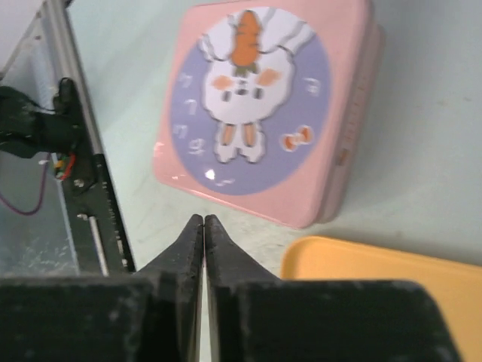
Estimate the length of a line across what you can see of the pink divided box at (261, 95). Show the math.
True span ≈ 18.7 cm
Opposite edges: (171, 71), (360, 122)
Apparent span = √((360 − 171)² + (122 − 71)²) = 196 px
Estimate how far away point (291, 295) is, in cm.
3.3
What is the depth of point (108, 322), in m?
0.032
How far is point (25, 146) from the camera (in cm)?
46.5
